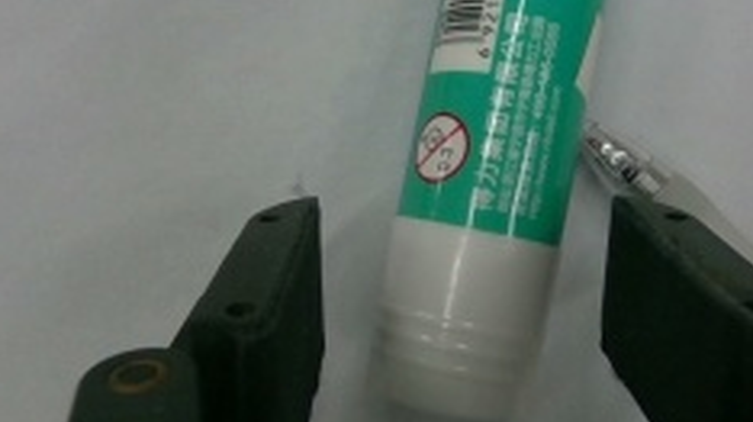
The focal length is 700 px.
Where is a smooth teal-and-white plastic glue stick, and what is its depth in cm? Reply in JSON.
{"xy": [516, 107], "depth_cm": 9.7}
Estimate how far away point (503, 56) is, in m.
0.097
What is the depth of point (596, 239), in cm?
11.8
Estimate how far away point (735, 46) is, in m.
0.119
